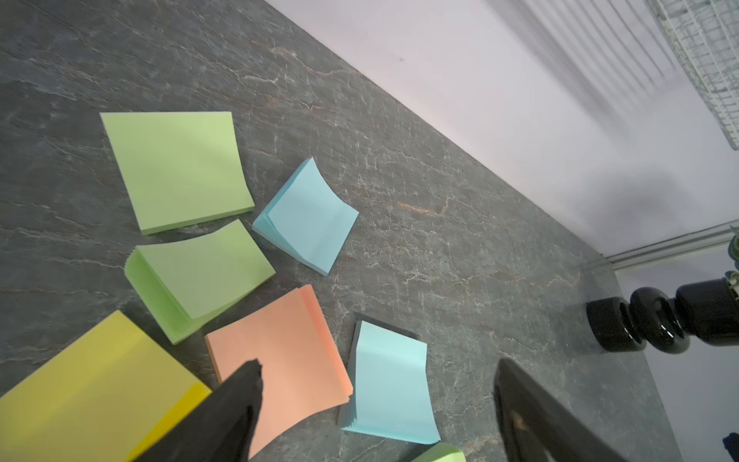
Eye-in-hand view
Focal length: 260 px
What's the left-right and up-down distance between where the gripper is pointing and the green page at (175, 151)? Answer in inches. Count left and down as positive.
[5.7, -1.9]
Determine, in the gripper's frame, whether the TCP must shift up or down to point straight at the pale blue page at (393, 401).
down
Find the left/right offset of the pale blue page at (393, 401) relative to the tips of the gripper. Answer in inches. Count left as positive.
-0.7
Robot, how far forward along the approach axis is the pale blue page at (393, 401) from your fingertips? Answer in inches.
2.5
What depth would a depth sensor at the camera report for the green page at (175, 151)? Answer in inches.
7.6
